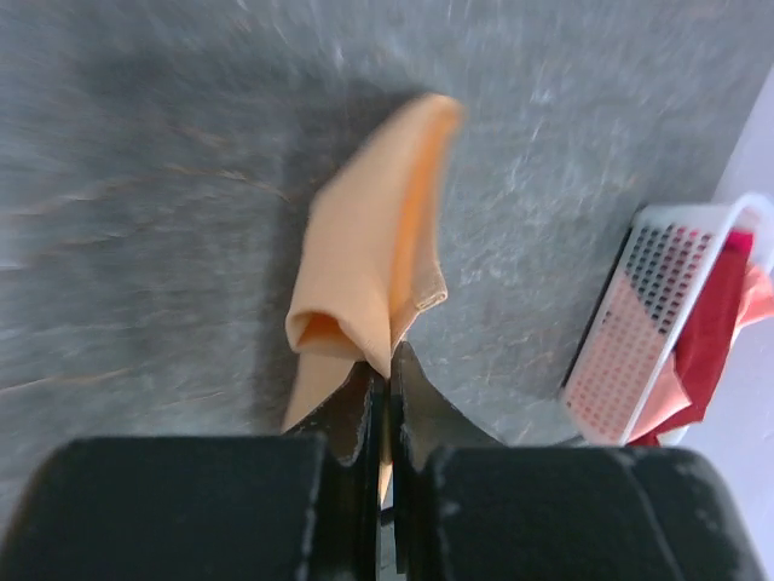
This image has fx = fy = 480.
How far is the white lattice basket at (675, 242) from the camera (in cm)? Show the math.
Actual span ≈ 29.7 cm
Edge pixels: (566, 406), (739, 199)
Span in the image = √((739 - 566)² + (406 - 199)²) = 270 px
Depth = focal length · actual span / span in the image = 480 · 29.7 / 270 = 52.8 cm
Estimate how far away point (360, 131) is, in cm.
28.6
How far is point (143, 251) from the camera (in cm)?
23.6
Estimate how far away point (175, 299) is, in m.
0.26
